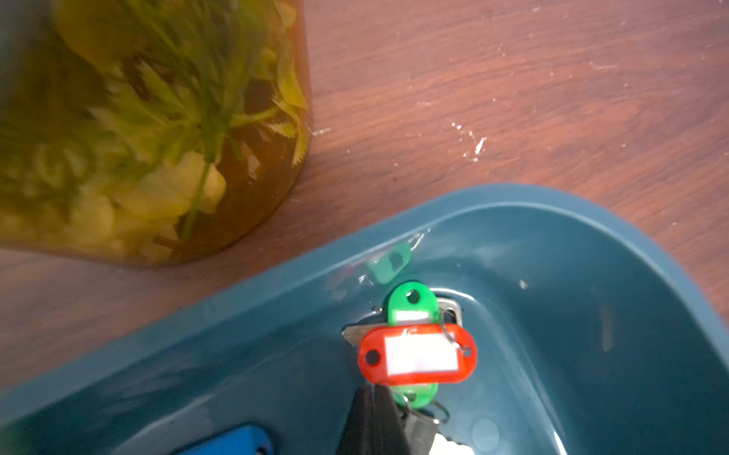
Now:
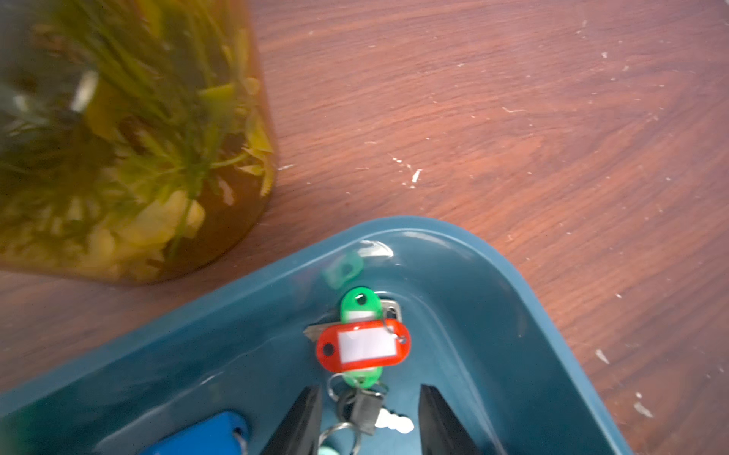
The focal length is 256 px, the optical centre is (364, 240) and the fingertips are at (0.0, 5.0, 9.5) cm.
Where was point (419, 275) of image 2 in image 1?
[489, 269]
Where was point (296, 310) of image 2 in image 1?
[333, 307]
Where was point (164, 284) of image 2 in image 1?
[178, 267]
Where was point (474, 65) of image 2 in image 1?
[553, 9]
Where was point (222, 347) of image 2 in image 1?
[246, 349]
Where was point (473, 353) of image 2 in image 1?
[554, 373]
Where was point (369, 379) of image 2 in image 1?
[421, 397]
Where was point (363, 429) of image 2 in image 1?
out of view
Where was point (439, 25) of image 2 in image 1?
out of view
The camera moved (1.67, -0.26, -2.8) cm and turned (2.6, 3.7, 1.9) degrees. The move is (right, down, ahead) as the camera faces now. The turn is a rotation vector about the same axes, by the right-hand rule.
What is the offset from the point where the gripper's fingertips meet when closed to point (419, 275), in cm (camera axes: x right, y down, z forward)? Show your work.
Same point in image 1: (489, 269)
Lens distortion: small
Without the rotation = (489, 269) rotated by (-2.6, -3.7, -1.9) degrees = (471, 276)
Disparity in x = 471 − 419 = 52 px
Pixels from centre = 471 − 364 = 107 px
Depth = (focal length × move right − pixels from centre × move ahead) / disparity = (256 × 1.67 − 107 × (-2.8)) / 52 = (427.52 − (-299.6)) / 52 = 727.12 / 52 = 14.0 cm
Right of the camera ≈ 3.0 cm
Down from the camera ≈ 1.7 cm
From the fingertips = (right, down, depth) − fingertips = (3.0, 1.7, 14.0) − (0.0, 5.0, 9.5) = (3.0, -3.3, 4.5) cm
Would closing now pinch that exact spot? no
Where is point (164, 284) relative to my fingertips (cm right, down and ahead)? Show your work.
Same point in image 1: (178, 267)
Lens distortion: small
Without the rotation = (178, 267) rotated by (-2.6, -3.7, -1.9) degrees = (151, 287)
Disparity in x = 151 − 164 = -13 px
Pixels from centre = 151 − 364 = -213 px
Depth = (focal length × move right − pixels from centre × move ahead) / disparity = (256 × 1.67 − (-213) × (-2.8)) / (-13) = (427.52 − 596.4) / (-13) = -168.88 / (-13) = 13.0 cm
Right of the camera ≈ -10.2 cm
Down from the camera ≈ 2.0 cm
From the fingertips = (right, down, depth) − fingertips = (-10.2, 2.0, 13.0) − (0.0, 5.0, 9.5) = (-10.2, -3.0, 3.5) cm
Would closing now pinch that exact spot? no
